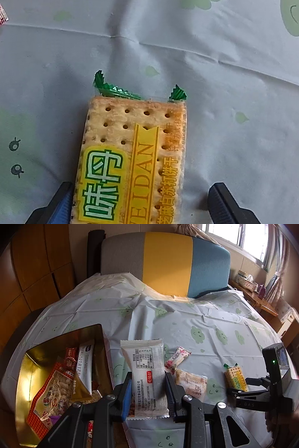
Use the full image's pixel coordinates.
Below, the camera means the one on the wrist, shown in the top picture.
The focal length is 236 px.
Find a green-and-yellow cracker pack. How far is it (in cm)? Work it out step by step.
Location: (133, 184)
Edges: (77, 172), (181, 186)
Size in the image = √((181 − 77)² + (186 − 172)²) = 105 px
Real size ≈ 4.6 cm
Depth = focal length × real size ÷ size in the image = 236 × 4.6 ÷ 105 = 10.3 cm
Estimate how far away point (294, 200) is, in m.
0.114
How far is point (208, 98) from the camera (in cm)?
13.3
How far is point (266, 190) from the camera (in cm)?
11.6
